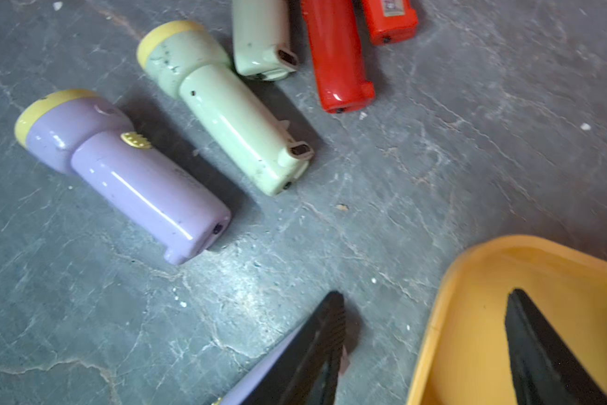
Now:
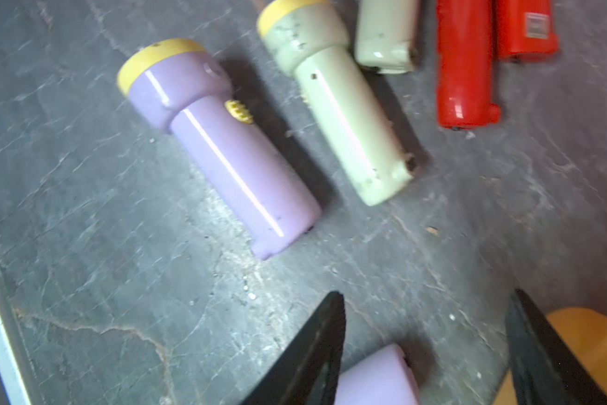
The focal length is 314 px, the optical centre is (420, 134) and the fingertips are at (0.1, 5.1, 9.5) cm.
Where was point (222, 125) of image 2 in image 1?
[118, 154]
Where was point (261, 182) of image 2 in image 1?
[161, 194]
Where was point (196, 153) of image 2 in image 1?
[98, 184]
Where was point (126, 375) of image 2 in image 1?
[75, 403]
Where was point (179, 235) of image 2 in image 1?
[107, 265]
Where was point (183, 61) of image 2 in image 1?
[72, 106]
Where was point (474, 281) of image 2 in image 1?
[389, 243]
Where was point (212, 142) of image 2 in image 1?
[111, 171]
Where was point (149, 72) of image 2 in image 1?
[39, 122]
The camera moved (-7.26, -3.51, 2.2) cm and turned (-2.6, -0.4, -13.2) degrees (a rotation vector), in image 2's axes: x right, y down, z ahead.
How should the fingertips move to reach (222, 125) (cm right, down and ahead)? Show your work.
In image 1: (118, 154)
Lens distortion: small
Without the rotation = (118, 154) rotated by (2.6, 0.4, 13.2) degrees = (126, 71)
Disparity in x = 126 - 222 = -96 px
Pixels from centre = 126 - 420 = -294 px
Depth = (focal length * move right - pixels from centre * move ahead) / disparity = (314 * (-7.26) - (-294) * 2.2) / (-96) = (-2279.64 - (-646.8)) / (-96) = -1632.84 / (-96) = 17.0 cm
Right of the camera = (x - centre x) * depth / focal length = (222 - 420) * 17.0 / 314 = -10.7 cm
Down from the camera = (y - centre y) * depth / focal length = (125 - 134) * 17.0 / 314 = -0.5 cm
From the fingertips = (right, down, depth) - fingertips = (-10.7, -0.5, 17.0) - (0.1, 5.1, 9.5) = (-10.8, -5.6, 7.5) cm
Would the fingertips close on that exact spot? no
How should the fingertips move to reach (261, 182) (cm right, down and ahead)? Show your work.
In image 1: (161, 194)
Lens distortion: small
Without the rotation = (161, 194) rotated by (2.6, 0.4, 13.2) degrees = (160, 119)
Disparity in x = 160 - 261 = -101 px
Pixels from centre = 160 - 420 = -260 px
Depth = (focal length * move right - pixels from centre * move ahead) / disparity = (314 * (-7.26) - (-260) * 2.2) / (-101) = (-2279.64 - (-572)) / (-101) = -1707.64 / (-101) = 16.9 cm
Right of the camera ~ -8.6 cm
Down from the camera ~ 2.4 cm
From the fingertips = (right, down, depth) - fingertips = (-8.6, 2.4, 16.9) - (0.1, 5.1, 9.5) = (-8.7, -2.7, 7.4) cm
Would the fingertips close on that exact spot? no
